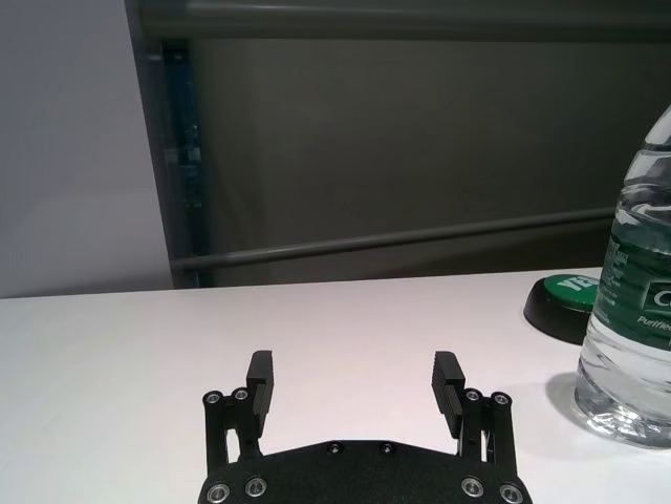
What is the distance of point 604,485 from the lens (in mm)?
209

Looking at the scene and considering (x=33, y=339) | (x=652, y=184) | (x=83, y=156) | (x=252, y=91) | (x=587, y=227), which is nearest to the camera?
(x=652, y=184)

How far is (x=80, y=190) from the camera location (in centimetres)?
38.5

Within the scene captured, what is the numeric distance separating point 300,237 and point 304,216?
0.044m

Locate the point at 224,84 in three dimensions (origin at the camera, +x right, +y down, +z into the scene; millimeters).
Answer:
(-179, -278, 683)

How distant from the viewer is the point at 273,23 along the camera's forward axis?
21.07 inches

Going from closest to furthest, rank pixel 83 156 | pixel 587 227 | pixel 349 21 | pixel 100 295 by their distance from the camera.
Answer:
pixel 83 156 → pixel 100 295 → pixel 349 21 → pixel 587 227

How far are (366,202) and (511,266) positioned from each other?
395 mm

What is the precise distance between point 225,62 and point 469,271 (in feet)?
2.144

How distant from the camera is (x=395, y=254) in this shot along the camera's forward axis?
870mm

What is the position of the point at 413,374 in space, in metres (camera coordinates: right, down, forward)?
(0.059, 0.089, 0.297)

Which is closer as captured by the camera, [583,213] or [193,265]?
[193,265]

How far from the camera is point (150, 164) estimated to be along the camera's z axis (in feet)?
1.290

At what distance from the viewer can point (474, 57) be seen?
757mm

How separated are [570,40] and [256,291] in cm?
68.3

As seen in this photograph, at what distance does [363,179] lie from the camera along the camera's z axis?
2.604ft

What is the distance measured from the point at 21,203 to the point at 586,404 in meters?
0.484

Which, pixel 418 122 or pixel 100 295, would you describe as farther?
pixel 418 122

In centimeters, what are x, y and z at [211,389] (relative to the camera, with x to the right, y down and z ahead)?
(-8.4, 9.5, 28.3)

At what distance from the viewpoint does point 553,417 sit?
0.254 metres

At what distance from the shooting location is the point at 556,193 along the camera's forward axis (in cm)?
90.1

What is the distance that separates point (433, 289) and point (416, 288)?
17mm

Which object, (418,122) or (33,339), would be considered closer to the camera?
(33,339)
